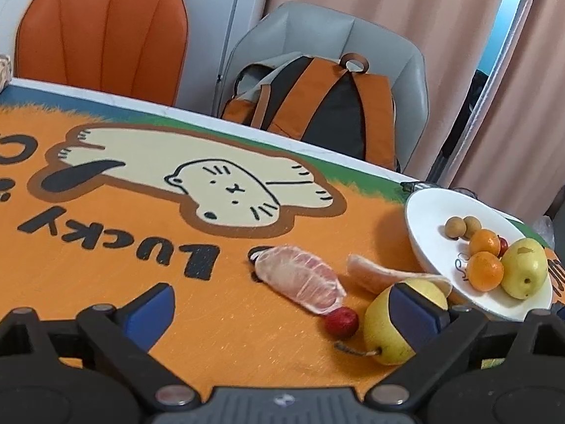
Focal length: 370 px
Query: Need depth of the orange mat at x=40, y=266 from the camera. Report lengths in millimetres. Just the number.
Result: 240
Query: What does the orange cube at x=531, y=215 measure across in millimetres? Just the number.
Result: not in the image
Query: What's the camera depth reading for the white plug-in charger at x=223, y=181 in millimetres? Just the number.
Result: no white plug-in charger in this image
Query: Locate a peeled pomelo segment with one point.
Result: x=301, y=279
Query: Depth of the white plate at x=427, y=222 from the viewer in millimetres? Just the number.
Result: 403
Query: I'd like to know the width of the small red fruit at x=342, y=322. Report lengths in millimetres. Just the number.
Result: 27
